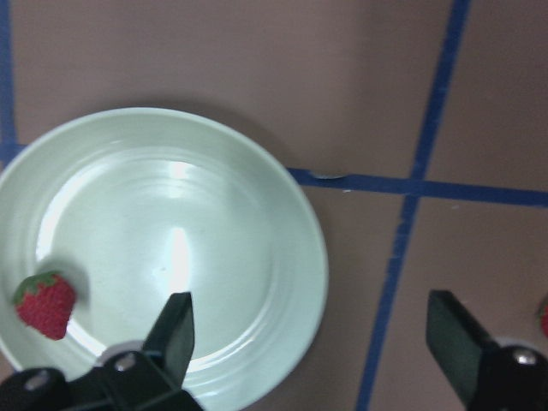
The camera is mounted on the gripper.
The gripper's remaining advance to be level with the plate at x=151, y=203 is 8 centimeters.
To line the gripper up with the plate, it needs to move 9 centimeters to the left.
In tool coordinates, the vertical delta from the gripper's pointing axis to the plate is 2 centimeters up.
